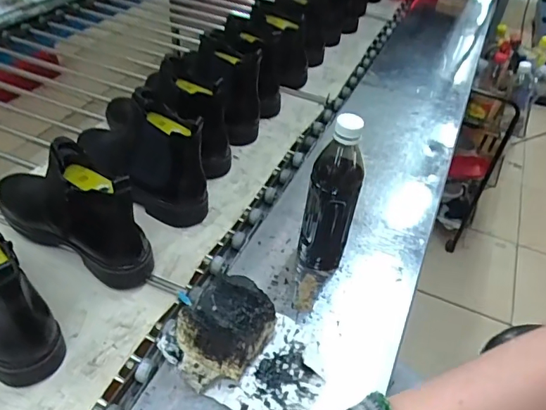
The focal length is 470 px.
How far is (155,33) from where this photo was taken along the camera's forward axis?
125.5cm

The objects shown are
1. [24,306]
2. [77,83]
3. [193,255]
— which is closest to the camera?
[24,306]

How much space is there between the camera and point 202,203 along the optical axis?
686mm

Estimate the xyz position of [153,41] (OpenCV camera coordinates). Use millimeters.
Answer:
(-306, -419, 1199)

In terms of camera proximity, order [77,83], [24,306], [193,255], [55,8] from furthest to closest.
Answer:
[55,8]
[77,83]
[193,255]
[24,306]

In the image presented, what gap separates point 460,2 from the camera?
149.7cm

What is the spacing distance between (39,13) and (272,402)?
1.14m

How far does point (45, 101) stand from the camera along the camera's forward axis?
3.054 feet

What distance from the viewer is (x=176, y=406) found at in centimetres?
47.5

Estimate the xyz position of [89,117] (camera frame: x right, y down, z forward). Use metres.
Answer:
(-0.351, -0.166, 0.895)

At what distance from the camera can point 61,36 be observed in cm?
117.1

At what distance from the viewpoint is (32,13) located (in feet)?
3.85

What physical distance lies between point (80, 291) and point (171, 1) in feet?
3.98

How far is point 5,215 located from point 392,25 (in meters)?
1.17

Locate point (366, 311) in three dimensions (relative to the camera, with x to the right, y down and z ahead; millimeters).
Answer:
(116, 132, 579)

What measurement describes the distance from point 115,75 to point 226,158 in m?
0.43

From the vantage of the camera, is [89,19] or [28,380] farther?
[89,19]

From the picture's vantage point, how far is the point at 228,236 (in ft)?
2.25

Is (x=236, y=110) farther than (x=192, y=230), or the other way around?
(x=236, y=110)

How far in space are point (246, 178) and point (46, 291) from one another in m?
0.34

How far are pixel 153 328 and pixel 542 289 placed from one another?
142.5 cm

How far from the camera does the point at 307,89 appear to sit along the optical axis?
1.04 metres

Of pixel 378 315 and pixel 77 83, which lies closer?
pixel 378 315
